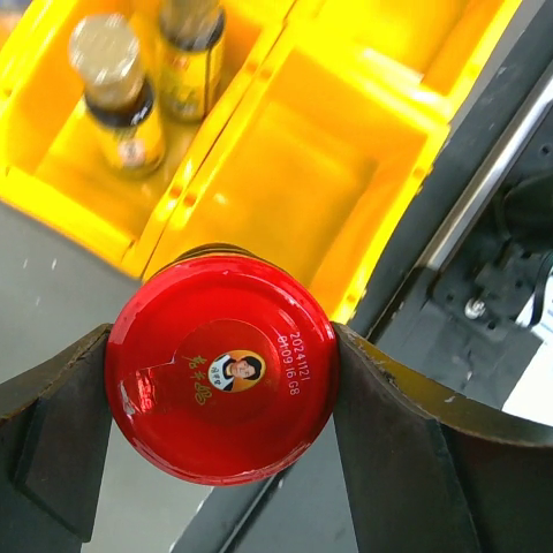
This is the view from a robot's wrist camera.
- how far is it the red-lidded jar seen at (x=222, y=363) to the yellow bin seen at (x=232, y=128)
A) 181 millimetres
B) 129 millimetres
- A
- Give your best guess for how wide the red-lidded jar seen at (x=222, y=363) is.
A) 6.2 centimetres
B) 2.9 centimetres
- A
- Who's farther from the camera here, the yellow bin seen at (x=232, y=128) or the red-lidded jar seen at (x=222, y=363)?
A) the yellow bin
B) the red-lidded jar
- A
